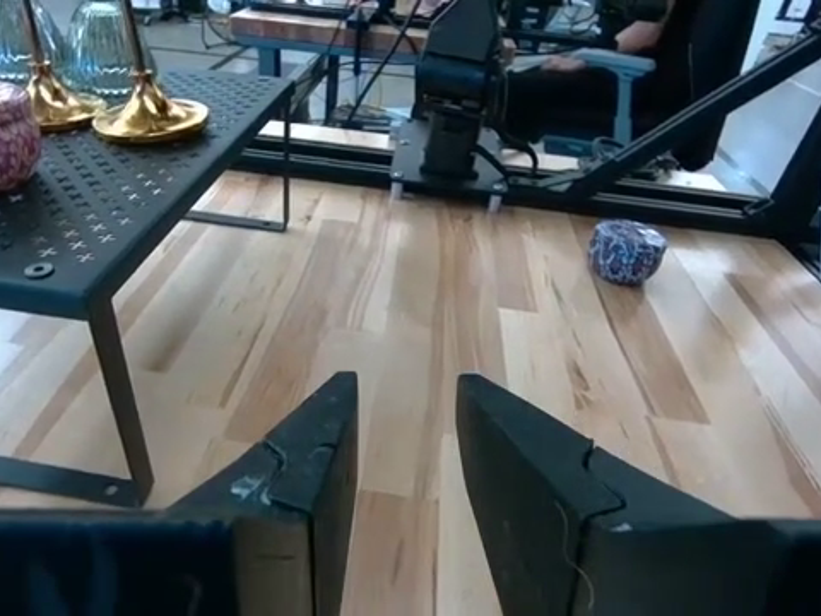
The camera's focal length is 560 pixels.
**Question:** Centring the tall brass candlestick near (156, 118) horizontally in the frame: does it need to travel right or left?
**Answer:** Right

**Question:** what vertical direction in the picture gets the gripper away from the tall brass candlestick near (156, 118), down or up?
**Answer:** Down

